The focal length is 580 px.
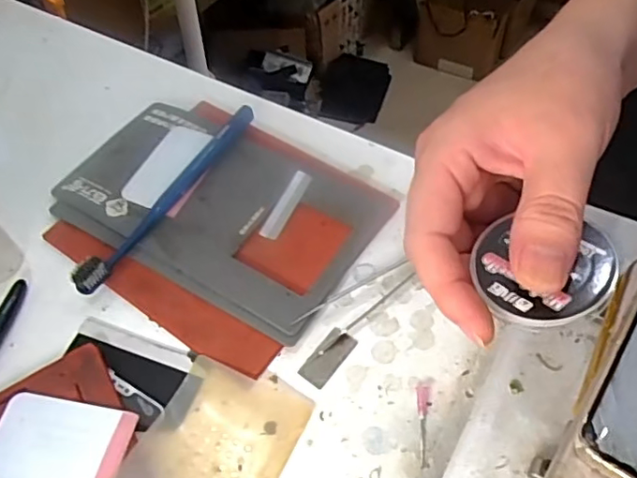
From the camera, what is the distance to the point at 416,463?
1.042 ft

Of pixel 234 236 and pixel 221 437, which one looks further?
pixel 234 236

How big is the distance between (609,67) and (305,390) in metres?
0.23

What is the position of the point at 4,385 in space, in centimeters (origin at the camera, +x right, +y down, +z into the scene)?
(-19.2, 8.9, 35.2)

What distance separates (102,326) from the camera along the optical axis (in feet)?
1.23

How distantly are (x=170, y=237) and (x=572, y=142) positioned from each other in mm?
278

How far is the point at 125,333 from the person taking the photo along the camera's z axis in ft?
1.22

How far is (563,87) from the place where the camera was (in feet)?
0.69

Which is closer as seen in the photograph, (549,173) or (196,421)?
(549,173)

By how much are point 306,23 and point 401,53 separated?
304mm

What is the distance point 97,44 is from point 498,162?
455 mm

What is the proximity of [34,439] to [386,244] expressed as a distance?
9.68 inches

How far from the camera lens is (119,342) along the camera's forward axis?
367mm

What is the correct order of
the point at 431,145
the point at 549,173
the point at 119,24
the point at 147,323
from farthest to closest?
the point at 119,24 > the point at 147,323 > the point at 431,145 > the point at 549,173

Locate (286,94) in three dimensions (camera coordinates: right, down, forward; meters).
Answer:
(-0.078, -0.349, 1.397)

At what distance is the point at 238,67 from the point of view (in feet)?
4.49

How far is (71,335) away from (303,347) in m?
0.15

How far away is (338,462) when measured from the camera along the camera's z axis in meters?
0.32

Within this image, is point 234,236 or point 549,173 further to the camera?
point 234,236

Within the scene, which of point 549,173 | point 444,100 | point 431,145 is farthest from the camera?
point 444,100

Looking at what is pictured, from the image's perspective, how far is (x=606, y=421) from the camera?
0.17 meters

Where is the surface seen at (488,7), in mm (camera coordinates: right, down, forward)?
(444, -603, 1517)

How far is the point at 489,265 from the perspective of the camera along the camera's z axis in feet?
0.70
